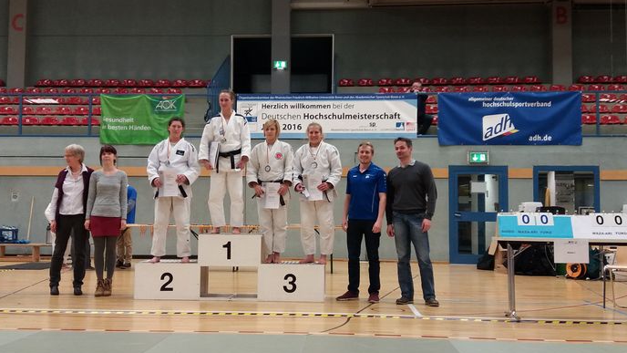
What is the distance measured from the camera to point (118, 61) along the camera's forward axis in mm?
21209

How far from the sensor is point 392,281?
10.8 m

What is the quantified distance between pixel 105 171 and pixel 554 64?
15822mm

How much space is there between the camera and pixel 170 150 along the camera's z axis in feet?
26.7

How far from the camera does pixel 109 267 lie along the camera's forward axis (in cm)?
844

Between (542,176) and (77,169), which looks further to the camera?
(542,176)

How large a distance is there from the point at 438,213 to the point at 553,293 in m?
5.50

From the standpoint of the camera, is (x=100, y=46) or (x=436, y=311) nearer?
(x=436, y=311)

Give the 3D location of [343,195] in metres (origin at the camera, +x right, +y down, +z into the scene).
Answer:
(0.69, 0.44, 15.20)

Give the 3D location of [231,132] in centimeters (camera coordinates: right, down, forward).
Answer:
(-101, -54, 804)

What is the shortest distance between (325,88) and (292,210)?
8.97 m

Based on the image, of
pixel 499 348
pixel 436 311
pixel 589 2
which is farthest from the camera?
pixel 589 2

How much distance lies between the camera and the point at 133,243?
15.5 m

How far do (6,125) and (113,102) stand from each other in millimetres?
3239

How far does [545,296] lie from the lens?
29.8 feet

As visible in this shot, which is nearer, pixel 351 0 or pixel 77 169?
pixel 77 169

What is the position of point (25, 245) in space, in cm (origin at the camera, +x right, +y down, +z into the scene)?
(-680, 163, 1523)

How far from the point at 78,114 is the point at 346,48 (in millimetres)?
8544

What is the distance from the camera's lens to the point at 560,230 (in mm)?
6930

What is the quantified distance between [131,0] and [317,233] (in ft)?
38.3

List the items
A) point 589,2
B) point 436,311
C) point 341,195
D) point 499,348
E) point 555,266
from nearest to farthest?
point 499,348, point 436,311, point 555,266, point 341,195, point 589,2

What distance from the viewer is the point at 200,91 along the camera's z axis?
67.6 feet

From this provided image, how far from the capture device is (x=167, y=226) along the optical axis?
26.8 feet
